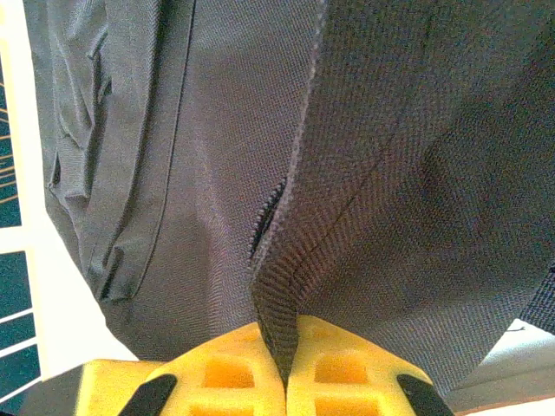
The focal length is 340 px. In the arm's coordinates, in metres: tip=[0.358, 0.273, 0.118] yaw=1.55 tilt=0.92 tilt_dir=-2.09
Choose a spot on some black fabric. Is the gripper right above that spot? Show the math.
Black fabric: at (421, 243)
Where the gripper would land: (381, 299)
Offset right in the picture ~ 0.007 m
Offset up in the picture ~ 0.019 m
Picture right, in the arm's axes = (cos(yaw), sin(yaw)) = (cos(1.55), sin(1.55)) = (0.021, 1.000)
Picture up, in the arm's axes = (-sin(yaw), cos(yaw)) = (-1.000, 0.021)
Move = offset right * picture right + offset up * picture up = 0.007 * (0.021, 1.000) + 0.019 * (-1.000, 0.021) = (-0.019, 0.007) m
Target = tip + move = (0.358, 0.273) + (-0.019, 0.007) = (0.339, 0.280) m
Length of the move = sqrt((-0.019)**2 + 0.007**2) = 0.02025 m
Lined up (within 0.02 m)? 0.02025 >= 0.02, so no
